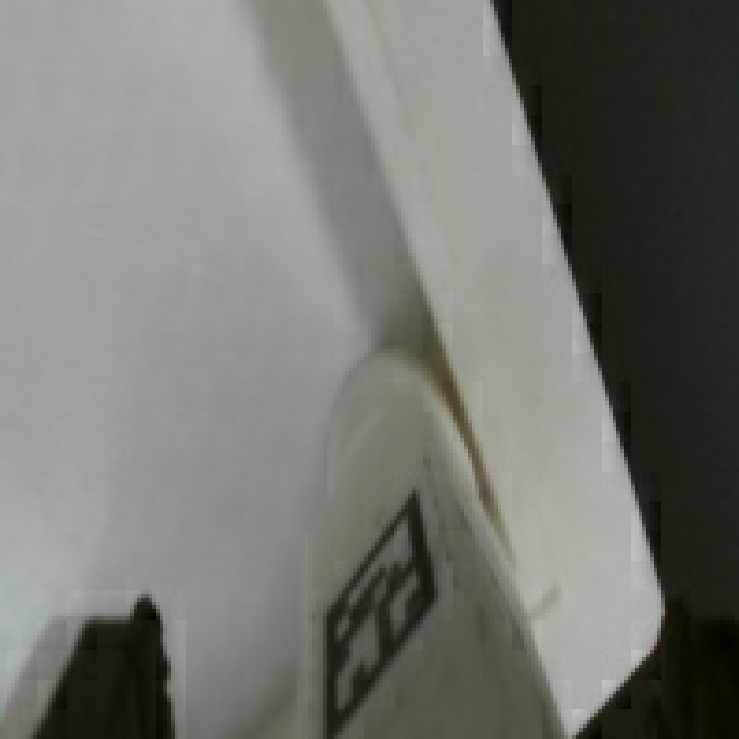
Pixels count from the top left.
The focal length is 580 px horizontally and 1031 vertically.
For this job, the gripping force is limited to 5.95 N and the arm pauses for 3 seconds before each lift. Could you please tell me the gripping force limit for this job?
The gripping force limit is 5.95 N.

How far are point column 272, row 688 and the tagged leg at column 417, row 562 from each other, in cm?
8.5 cm

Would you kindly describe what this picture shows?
A white part with a rounded end and a black-and-white printed marker sits against a raised white edge on a pale surface, with dark gripper fingers at the bottom.

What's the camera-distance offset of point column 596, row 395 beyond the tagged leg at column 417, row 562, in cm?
3.8 cm

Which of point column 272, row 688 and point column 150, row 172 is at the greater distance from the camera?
point column 272, row 688

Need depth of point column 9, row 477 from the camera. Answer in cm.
14.7 cm

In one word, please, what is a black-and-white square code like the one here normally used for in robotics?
Tracking

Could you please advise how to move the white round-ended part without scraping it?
Lift it clear of the raised edge

